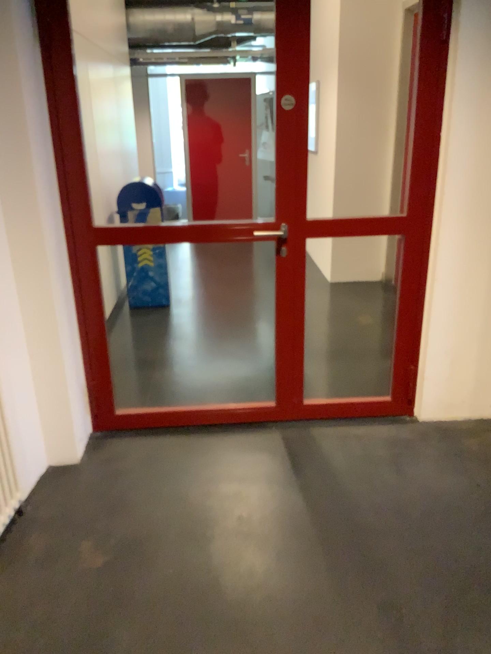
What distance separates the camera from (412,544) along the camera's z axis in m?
2.12

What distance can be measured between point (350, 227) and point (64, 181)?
1344mm

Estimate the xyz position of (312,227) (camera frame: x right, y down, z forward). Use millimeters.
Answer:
(324, -444, 2646)

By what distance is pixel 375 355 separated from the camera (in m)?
3.80

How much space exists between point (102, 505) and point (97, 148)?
2.87 metres

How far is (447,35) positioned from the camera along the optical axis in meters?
2.38

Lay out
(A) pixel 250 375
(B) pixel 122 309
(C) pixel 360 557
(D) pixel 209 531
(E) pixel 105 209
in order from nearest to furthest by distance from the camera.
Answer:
(C) pixel 360 557 → (D) pixel 209 531 → (A) pixel 250 375 → (E) pixel 105 209 → (B) pixel 122 309

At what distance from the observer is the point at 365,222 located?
2.66m

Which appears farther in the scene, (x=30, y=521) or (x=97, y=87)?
(x=97, y=87)

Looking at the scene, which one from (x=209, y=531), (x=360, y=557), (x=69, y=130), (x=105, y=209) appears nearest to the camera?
(x=360, y=557)

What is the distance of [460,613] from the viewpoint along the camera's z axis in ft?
6.00

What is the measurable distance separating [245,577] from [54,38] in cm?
230

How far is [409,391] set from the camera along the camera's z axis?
9.71 ft

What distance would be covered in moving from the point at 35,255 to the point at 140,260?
8.22 ft

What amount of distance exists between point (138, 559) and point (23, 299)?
116cm

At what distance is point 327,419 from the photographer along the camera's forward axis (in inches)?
117

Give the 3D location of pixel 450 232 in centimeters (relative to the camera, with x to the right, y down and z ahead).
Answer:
(98, -42, 263)

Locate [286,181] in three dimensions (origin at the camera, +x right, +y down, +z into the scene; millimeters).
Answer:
(194, -642, 2555)

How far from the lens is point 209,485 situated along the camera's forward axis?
2.48 metres

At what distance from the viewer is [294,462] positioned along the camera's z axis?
2.63 metres

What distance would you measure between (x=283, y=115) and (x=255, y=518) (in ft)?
5.74

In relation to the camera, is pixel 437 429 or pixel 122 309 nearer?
pixel 437 429

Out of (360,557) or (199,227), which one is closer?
(360,557)
